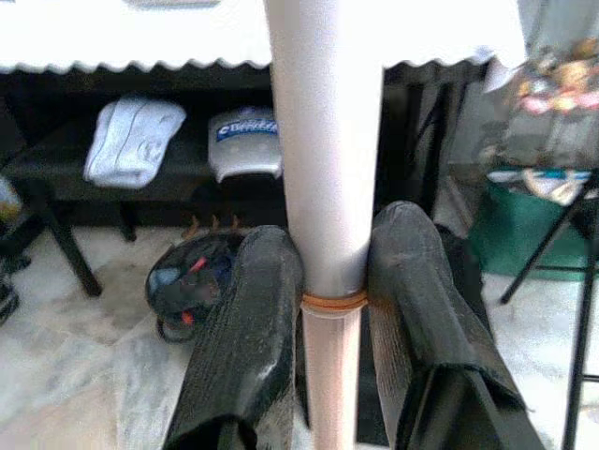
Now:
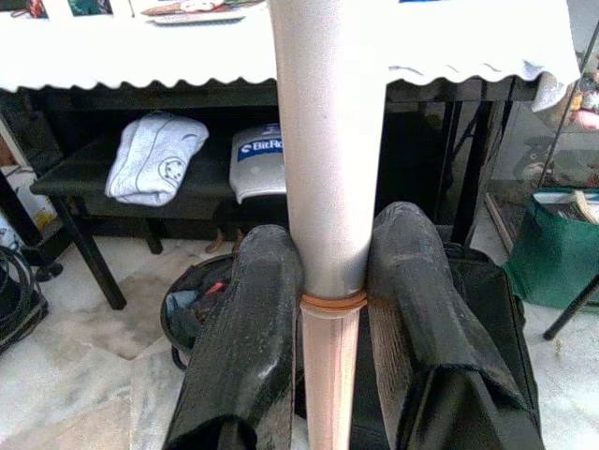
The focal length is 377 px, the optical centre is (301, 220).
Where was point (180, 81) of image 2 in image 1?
[157, 64]
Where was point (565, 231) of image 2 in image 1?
[516, 206]
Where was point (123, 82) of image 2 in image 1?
[99, 66]
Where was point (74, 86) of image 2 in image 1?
[47, 70]
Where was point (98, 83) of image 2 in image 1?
[73, 67]
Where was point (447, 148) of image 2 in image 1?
[411, 132]
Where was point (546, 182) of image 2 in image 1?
[499, 163]
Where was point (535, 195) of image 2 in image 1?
[490, 175]
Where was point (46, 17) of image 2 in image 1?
out of view
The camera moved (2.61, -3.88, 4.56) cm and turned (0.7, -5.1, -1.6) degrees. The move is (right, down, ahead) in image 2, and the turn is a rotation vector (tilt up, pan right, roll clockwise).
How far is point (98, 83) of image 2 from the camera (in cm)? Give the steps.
Match in image 1: (73, 67)
Lens distortion: small
Corrected for the turn = (73, 67) rotated by (-0.7, 5.1, 1.6) degrees = (122, 74)
Parallax in x = 122 - 98 = 24 px
Pixels from centre = 122 - 301 = -179 px
Depth = (focal length · move right - pixels from centre · move ahead) / parallax = (377 · 2.61 - (-179) · 4.56) / 24 = (983.97 - (-816.24)) / 24 = 1800.21 / 24 = 75.0 cm
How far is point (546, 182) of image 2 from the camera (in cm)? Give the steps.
Match in image 1: (499, 163)
Lens distortion: small
Corrected for the turn = (499, 163) rotated by (-0.7, 5.1, 1.6) degrees = (545, 171)
Parallax in y = 171 - 182 = -11 px
Pixels from centre = 171 - 220 = -49 px
Depth = (focal length · move down - pixels from centre · move ahead) / parallax = (377 · (-3.88) - (-49) · 4.56) / (-11) = (-1462.76 - (-223.44)) / (-11) = -1239.32 / (-11) = 112.7 cm
